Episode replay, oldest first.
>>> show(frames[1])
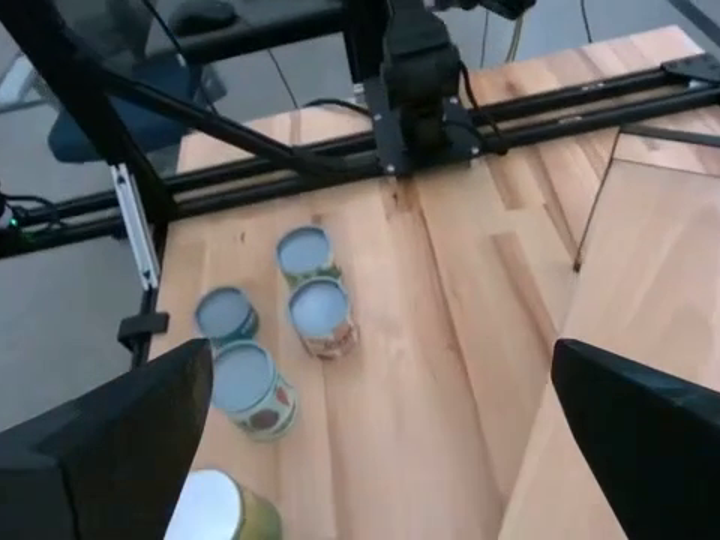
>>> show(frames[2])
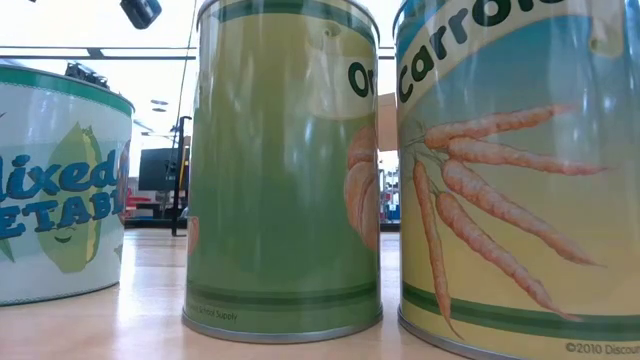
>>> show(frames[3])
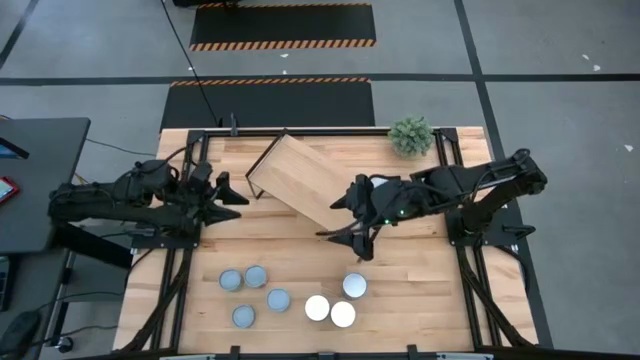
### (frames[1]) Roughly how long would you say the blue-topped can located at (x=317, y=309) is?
8.2 centimetres

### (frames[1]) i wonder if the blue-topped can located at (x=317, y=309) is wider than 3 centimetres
yep

